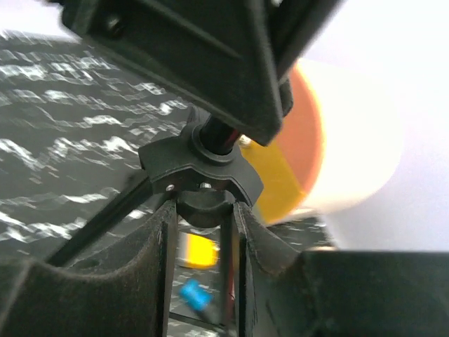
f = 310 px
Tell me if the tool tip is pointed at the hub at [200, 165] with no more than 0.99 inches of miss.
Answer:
Yes.
